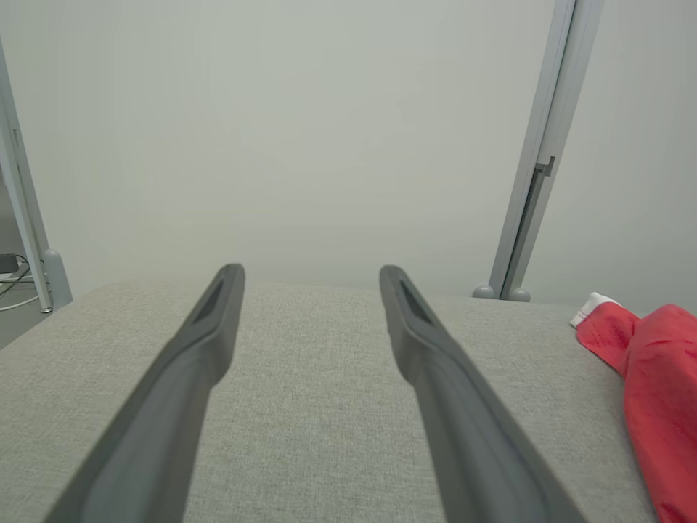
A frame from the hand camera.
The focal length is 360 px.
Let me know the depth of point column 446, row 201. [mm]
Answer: 678
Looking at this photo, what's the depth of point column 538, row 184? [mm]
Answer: 664
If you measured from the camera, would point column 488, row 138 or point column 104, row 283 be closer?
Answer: point column 488, row 138
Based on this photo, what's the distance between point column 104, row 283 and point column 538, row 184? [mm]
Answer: 949
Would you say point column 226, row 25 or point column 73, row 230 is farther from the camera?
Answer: point column 73, row 230
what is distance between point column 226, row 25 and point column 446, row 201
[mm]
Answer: 494
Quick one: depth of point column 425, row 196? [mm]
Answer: 677
